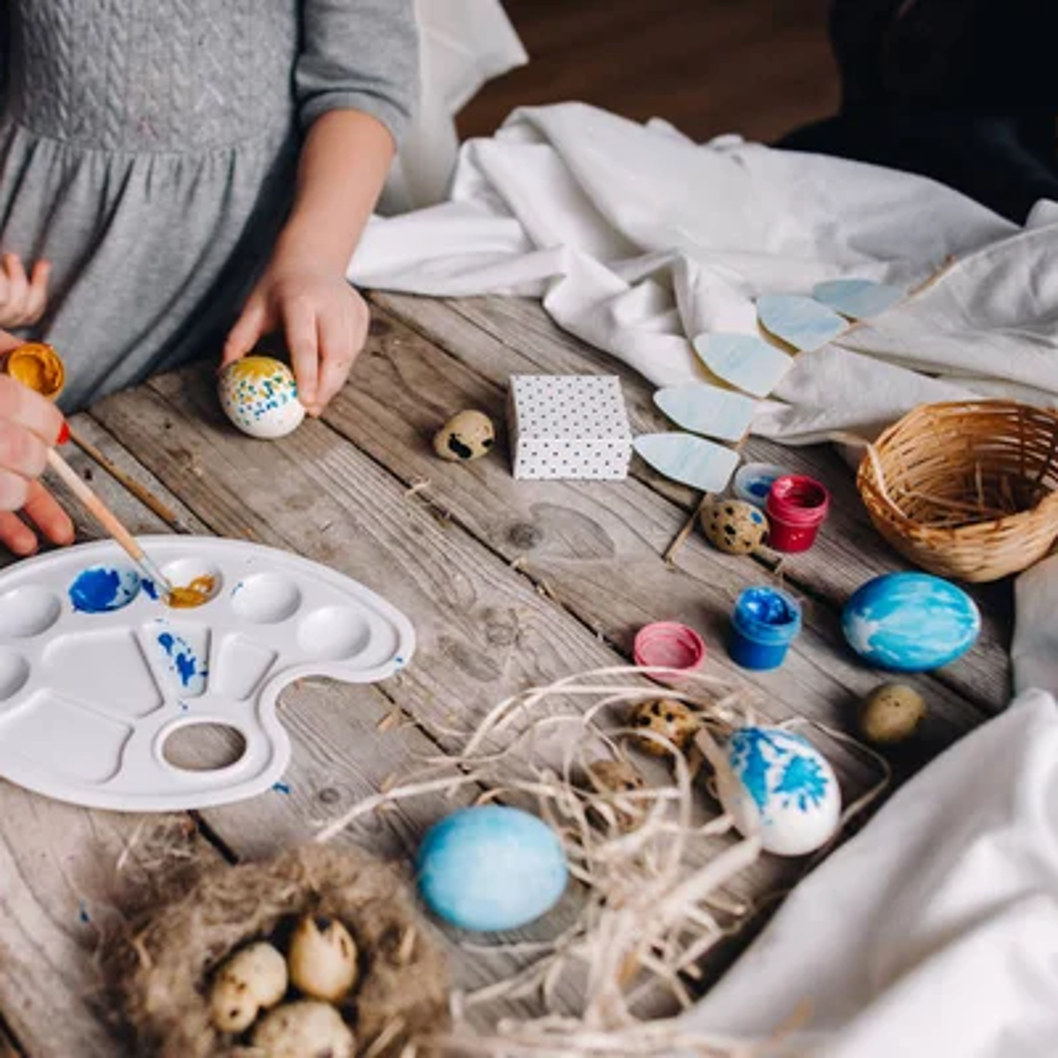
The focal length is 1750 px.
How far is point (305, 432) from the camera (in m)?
0.859
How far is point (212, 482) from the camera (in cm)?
83.7
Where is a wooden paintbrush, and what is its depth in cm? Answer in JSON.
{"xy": [101, 514], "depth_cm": 75.4}
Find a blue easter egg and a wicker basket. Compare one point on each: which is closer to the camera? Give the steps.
Blue easter egg: at (490, 868), depth ≈ 64.0 cm
Wicker basket: at (974, 485), depth ≈ 79.2 cm
Compare the depths: 64.0 < 79.2
Closer: blue easter egg
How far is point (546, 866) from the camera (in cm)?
64.5
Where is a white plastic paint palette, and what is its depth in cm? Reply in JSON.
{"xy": [149, 665], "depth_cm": 73.9}
